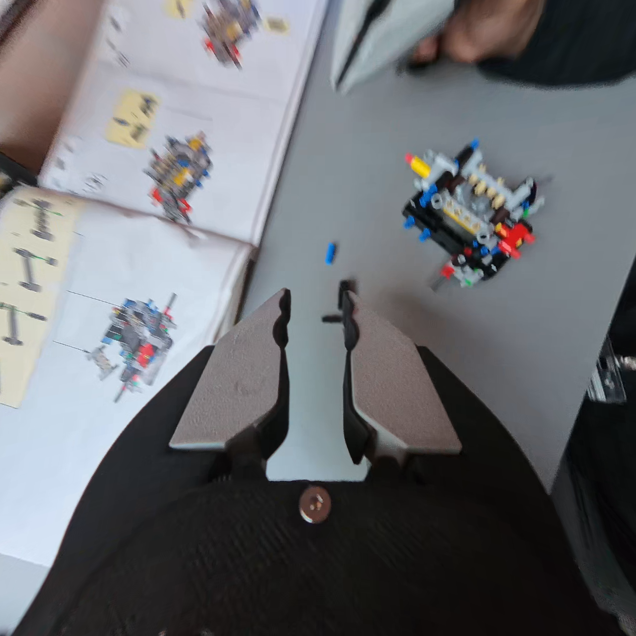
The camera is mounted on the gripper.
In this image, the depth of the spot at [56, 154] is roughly 23 cm.
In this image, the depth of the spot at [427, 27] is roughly 14 cm.
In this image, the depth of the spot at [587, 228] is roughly 22 cm.
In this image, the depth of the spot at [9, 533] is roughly 19 cm.
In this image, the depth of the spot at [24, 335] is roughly 21 cm.
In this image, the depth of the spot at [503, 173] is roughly 23 cm.
